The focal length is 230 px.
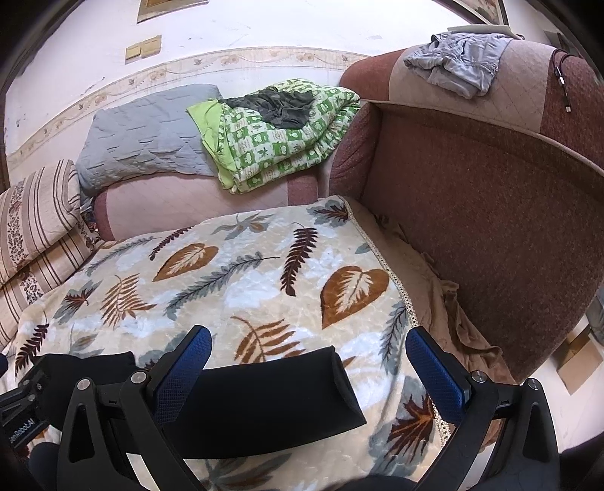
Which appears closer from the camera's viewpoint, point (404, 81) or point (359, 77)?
point (404, 81)

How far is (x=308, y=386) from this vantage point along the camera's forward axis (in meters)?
0.243

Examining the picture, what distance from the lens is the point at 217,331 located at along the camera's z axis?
32.9 cm

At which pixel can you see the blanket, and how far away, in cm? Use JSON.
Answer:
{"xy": [245, 287], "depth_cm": 39.1}

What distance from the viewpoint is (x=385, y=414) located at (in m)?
0.221

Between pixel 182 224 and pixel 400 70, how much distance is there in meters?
0.742

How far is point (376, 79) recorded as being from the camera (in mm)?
495

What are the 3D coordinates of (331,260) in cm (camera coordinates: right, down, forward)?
(4.8, -0.1, 47.8)

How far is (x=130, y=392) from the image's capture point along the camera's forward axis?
0.169 ft

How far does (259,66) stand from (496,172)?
863 millimetres

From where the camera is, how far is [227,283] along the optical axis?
41.0 cm

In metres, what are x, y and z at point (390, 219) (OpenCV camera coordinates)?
(0.229, -0.114, 0.616)

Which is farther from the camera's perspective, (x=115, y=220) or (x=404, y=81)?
(x=115, y=220)

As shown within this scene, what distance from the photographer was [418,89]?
35.2 centimetres

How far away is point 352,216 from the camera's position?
632 millimetres

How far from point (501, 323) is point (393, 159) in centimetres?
50.4

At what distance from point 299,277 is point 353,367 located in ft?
0.662
